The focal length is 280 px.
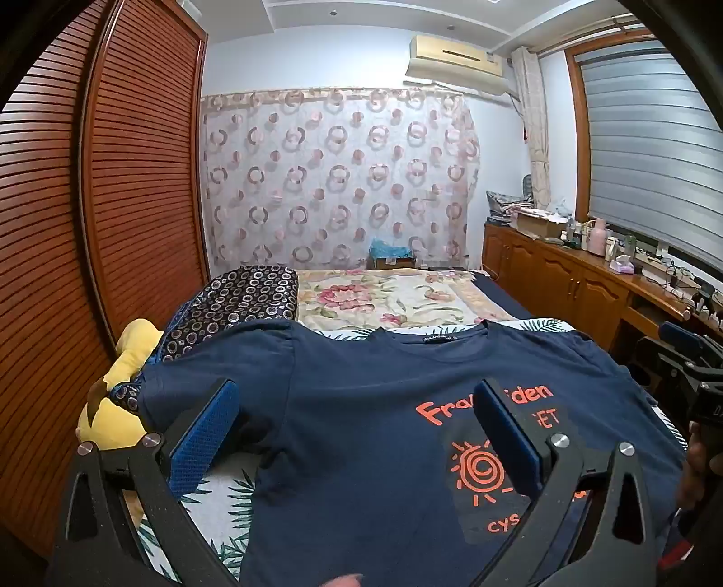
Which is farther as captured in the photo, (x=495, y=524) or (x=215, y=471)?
(x=215, y=471)

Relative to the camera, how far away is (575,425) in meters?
0.24

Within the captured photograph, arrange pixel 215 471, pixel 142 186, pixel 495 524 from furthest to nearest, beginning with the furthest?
pixel 142 186 > pixel 215 471 > pixel 495 524

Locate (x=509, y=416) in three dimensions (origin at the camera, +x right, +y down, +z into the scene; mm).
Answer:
(50, 37, 77)

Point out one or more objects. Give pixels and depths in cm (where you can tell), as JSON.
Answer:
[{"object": "blinded window", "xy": [655, 149]}, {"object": "louvred wooden wardrobe", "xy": [113, 181]}, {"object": "leaf-print sheet", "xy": [226, 497], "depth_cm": 19.5}, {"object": "yellow plush toy", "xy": [127, 361], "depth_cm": 41.5}]

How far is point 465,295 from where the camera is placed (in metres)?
1.32

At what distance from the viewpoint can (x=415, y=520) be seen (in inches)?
6.81

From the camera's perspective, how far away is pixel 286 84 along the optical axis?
166.1 centimetres

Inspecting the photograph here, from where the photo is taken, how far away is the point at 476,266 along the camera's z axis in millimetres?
2426

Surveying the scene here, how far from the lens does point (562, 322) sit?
489 millimetres

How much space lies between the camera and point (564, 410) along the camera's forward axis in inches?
10.55

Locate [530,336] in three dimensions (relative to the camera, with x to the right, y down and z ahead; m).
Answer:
(0.311, 0.055, 0.425)

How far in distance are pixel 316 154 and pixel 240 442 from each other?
215.6 centimetres

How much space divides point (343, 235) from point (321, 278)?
32.51 inches

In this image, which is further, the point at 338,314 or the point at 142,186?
the point at 338,314

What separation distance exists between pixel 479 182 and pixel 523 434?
258.1 cm

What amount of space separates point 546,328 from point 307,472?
1.688 feet

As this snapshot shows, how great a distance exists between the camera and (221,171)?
6.193 feet
